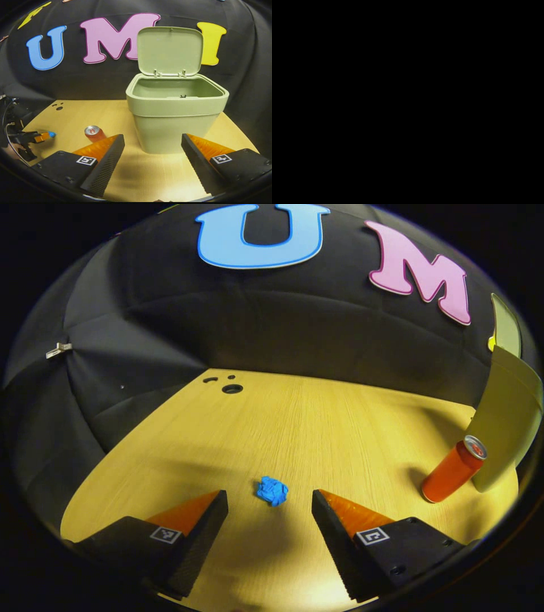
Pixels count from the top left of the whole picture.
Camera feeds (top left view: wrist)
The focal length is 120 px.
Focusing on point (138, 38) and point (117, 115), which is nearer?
point (138, 38)

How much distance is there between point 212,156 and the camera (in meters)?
0.076

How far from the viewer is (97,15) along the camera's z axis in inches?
13.45

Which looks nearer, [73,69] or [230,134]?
[230,134]

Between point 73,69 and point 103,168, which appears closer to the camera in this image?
point 103,168

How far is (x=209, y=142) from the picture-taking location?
0.337 feet

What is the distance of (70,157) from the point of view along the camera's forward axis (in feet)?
0.254

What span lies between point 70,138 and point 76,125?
10.5cm

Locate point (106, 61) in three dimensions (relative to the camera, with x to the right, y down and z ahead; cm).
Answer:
(-15.1, -22.2, 52.3)

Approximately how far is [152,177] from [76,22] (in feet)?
2.524

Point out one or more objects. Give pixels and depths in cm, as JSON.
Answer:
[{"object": "lid", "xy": [170, 50], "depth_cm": 29.9}, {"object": "bin", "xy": [174, 112], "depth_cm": 18.8}]

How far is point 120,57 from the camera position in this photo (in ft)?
1.650

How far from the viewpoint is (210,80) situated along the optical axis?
0.826 ft

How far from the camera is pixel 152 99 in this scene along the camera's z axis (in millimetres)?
179

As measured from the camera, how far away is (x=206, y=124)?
0.212 meters

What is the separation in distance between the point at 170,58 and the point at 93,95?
1.953 ft

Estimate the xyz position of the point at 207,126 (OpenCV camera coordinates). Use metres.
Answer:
(0.159, 0.068, 0.217)

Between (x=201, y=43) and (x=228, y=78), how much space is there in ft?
1.593
